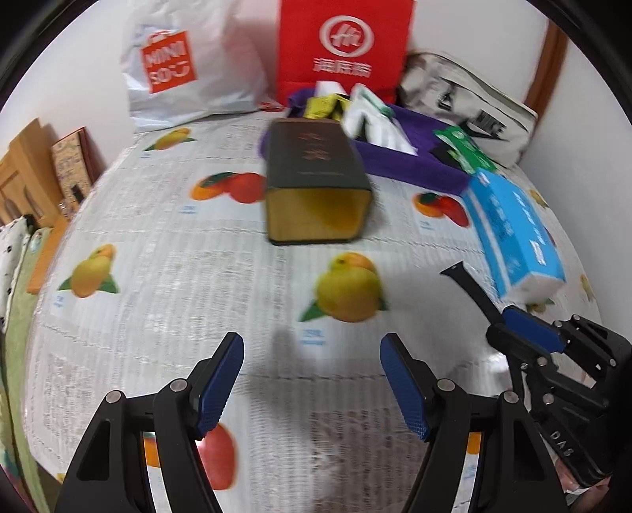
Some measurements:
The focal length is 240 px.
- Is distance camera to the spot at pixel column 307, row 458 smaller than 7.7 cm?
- no
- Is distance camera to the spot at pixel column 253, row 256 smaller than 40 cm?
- yes
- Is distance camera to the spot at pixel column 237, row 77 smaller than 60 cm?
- yes
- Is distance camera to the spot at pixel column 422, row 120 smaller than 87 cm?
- yes
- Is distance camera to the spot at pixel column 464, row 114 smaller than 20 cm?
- no
